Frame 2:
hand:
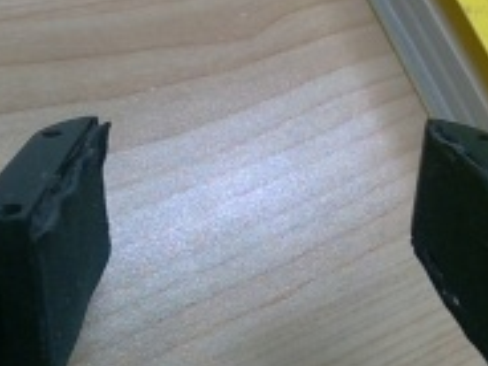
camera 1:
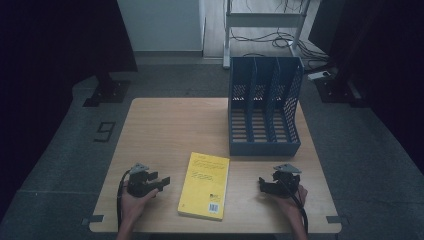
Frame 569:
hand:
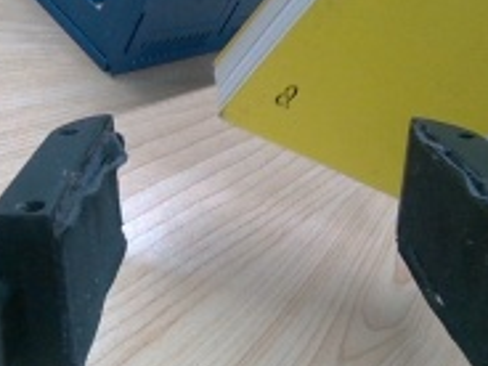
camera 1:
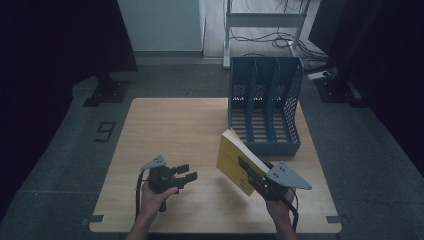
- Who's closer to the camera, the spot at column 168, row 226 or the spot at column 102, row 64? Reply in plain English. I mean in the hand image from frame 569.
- The nearer to the camera, of the spot at column 168, row 226 and the spot at column 102, row 64, is the spot at column 168, row 226.
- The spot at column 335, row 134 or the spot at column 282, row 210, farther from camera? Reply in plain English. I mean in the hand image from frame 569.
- Of the spot at column 335, row 134 and the spot at column 282, row 210, the one with the larger depth is the spot at column 282, row 210.
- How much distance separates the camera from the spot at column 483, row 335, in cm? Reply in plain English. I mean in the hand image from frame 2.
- The estimated depth of the spot at column 483, row 335 from the camera is 8.5 centimetres.
